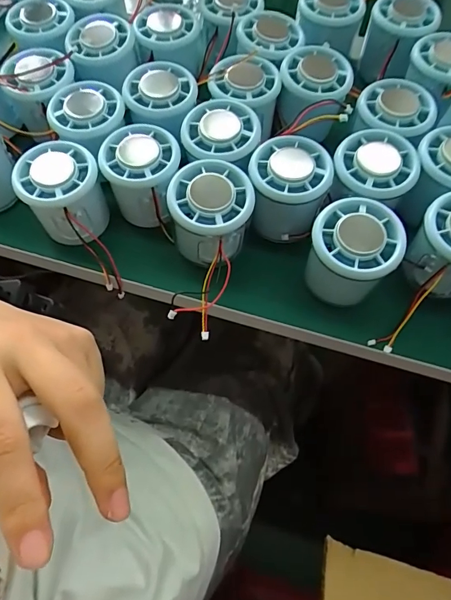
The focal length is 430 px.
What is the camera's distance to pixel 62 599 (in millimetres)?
281

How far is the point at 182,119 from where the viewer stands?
30.7 centimetres

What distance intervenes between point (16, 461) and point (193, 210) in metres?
0.173

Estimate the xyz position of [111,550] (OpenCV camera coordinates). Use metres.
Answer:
(-0.081, 0.178, 0.304)

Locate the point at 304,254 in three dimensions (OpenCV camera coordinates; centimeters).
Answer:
(6.0, -3.5, 32.6)

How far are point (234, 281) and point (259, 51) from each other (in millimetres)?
174

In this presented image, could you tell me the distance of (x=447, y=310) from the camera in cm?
30.9

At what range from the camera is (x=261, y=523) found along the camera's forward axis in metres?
0.926

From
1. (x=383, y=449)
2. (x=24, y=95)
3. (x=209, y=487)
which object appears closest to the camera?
(x=24, y=95)

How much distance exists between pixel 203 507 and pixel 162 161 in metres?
0.278

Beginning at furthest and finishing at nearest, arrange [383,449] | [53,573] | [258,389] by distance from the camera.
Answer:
[383,449], [258,389], [53,573]

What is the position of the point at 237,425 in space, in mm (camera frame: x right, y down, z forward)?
(12, 127, 435)

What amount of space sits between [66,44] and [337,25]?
8.74 inches

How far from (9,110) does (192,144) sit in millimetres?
162

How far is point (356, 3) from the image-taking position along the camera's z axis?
0.361 meters

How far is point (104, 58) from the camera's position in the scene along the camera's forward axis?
33.0cm

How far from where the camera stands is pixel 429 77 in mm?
338

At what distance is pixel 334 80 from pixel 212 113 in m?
0.101

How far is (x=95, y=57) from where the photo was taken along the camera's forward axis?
1.095ft

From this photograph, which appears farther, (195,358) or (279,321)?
(195,358)

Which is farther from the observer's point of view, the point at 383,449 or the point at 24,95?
the point at 383,449

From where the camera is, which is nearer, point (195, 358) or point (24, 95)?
point (24, 95)

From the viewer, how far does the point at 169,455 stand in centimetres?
37.5
